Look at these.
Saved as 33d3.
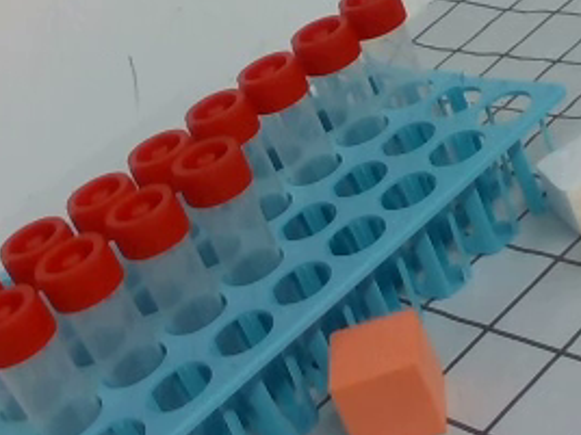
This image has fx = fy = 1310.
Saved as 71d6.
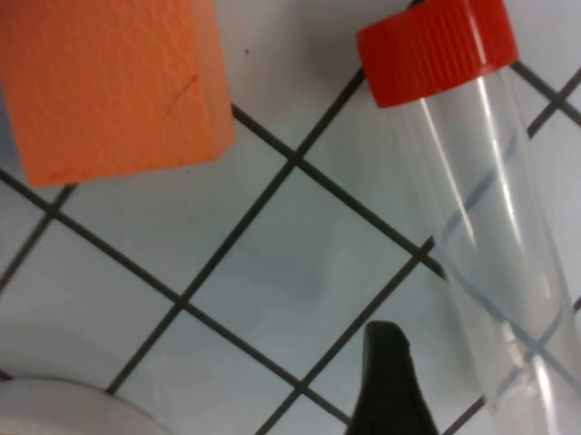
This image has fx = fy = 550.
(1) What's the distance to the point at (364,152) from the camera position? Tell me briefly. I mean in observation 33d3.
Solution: 23.3 inches.
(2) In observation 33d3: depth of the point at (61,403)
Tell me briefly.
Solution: Maybe 19.6 inches.
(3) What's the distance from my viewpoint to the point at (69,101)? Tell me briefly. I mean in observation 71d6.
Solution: About 3.9 inches.
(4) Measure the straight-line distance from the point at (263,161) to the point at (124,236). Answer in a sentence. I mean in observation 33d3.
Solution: The distance is about 4.1 inches.
